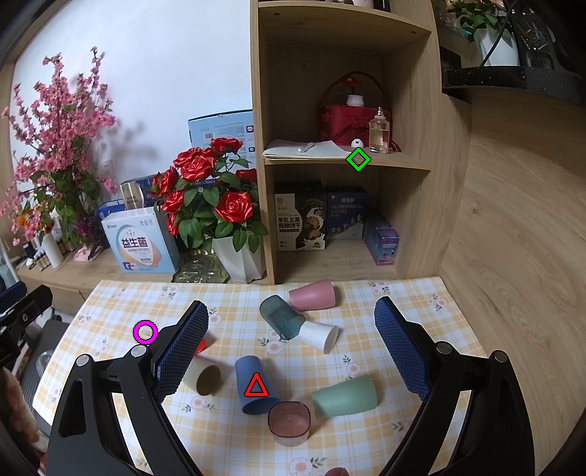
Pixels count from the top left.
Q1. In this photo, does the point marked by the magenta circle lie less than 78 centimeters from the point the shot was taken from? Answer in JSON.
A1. {"answer": true}

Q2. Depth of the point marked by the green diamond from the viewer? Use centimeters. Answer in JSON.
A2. {"answer_cm": 45.3}

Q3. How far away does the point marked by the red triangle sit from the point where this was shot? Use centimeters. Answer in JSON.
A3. {"answer_cm": 32.5}

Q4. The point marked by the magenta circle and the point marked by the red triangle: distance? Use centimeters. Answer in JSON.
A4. {"answer_cm": 35.6}

